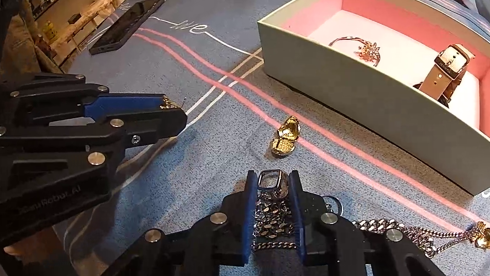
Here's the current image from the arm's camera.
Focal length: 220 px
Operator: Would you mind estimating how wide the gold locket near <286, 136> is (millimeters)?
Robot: Best guess: 15 millimeters.
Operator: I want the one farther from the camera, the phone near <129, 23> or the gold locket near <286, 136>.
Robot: the phone
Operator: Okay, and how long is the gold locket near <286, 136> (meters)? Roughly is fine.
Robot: Roughly 0.03 meters at its longest.
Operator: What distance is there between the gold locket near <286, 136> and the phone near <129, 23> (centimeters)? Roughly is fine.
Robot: They're about 32 centimeters apart.
